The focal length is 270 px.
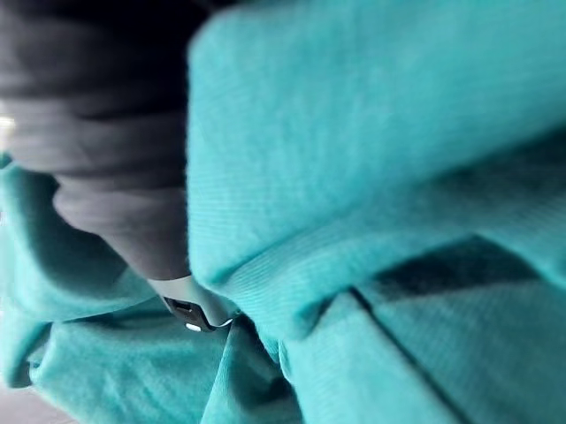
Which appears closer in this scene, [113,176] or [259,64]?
[259,64]

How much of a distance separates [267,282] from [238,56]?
0.045m

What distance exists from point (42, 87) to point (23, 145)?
21mm

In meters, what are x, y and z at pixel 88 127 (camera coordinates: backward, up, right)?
(-0.058, 0.021, -0.041)

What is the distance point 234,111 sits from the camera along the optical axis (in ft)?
0.158

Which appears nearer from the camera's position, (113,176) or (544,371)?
(544,371)

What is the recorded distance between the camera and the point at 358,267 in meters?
0.053

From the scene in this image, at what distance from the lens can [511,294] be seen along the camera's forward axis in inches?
1.79

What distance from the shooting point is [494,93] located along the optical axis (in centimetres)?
3.9

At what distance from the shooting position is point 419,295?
0.052 metres

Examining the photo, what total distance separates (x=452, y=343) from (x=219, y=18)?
67 mm

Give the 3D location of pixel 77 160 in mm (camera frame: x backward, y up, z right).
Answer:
(-63, 15, -47)

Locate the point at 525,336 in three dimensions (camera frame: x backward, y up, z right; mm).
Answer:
(-44, -19, 42)

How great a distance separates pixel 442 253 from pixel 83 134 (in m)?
0.079

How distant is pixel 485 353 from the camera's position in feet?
0.147

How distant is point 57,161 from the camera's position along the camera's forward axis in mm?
64

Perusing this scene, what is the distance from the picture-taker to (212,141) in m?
0.053

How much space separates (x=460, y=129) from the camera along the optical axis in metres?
0.043

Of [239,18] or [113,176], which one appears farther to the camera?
[113,176]

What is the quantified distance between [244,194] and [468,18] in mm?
44
